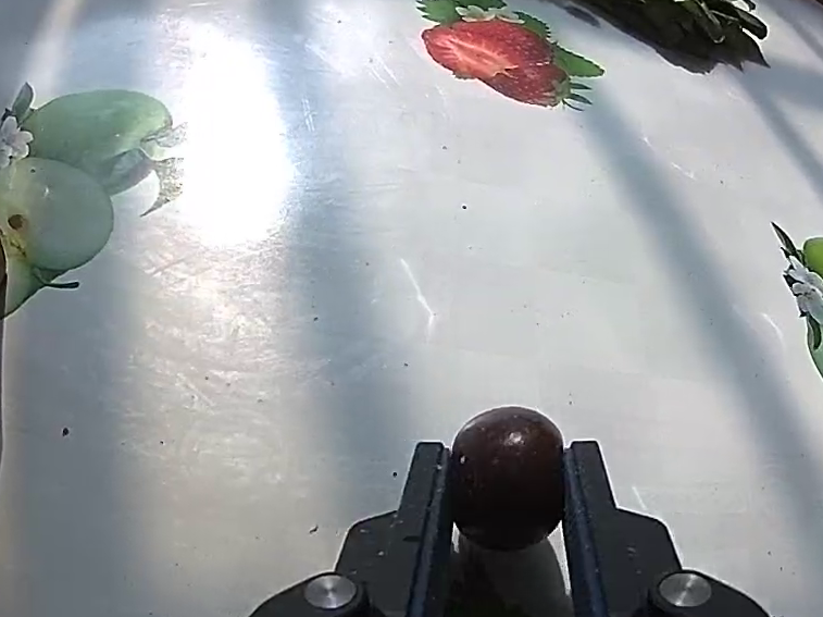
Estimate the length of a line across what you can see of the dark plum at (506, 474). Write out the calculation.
Physical span ≈ 2.7 cm
Edge pixels: (506, 407), (506, 551)
Span in pixels = 551 − 407 = 144 px
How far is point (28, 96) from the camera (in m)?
0.166
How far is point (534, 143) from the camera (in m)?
0.216
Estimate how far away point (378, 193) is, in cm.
18.2
